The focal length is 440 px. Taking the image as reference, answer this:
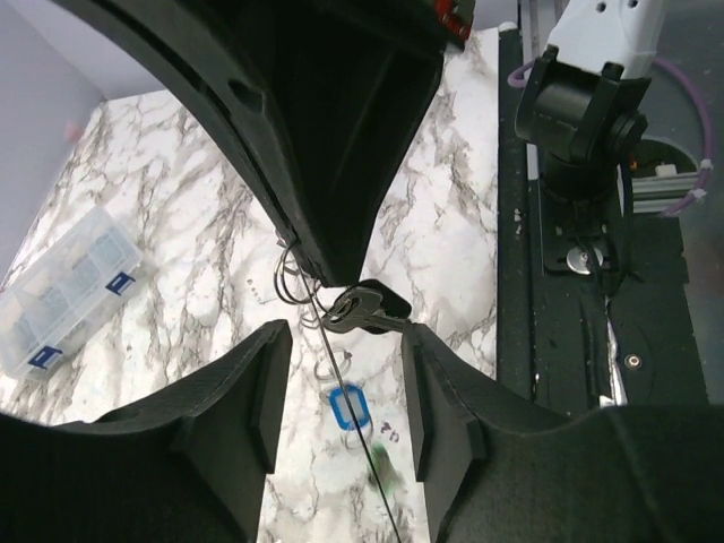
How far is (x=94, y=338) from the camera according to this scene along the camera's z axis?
0.545m

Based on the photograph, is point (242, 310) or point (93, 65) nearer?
point (242, 310)

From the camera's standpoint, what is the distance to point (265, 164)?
0.121m

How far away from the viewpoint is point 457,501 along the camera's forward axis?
0.068 m

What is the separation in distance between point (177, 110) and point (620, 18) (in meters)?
0.651

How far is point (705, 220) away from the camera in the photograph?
388mm

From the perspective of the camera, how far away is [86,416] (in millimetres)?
495

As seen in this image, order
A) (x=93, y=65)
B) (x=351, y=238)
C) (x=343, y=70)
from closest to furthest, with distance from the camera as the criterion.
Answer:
(x=343, y=70)
(x=351, y=238)
(x=93, y=65)

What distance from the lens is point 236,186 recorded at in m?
0.591

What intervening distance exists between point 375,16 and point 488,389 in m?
0.091

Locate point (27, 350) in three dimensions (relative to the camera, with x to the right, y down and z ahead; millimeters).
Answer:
(-394, 85, 510)

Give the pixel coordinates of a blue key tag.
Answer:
[350,408]

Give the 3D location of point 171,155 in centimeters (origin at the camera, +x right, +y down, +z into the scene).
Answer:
(-29.5, -18.4, 66.8)

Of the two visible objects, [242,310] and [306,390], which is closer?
[306,390]

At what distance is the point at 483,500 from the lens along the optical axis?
0.189 feet

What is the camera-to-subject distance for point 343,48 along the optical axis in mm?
118

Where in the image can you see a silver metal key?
(353, 308)

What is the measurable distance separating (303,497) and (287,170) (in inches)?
13.78

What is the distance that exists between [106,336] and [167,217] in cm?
17.4
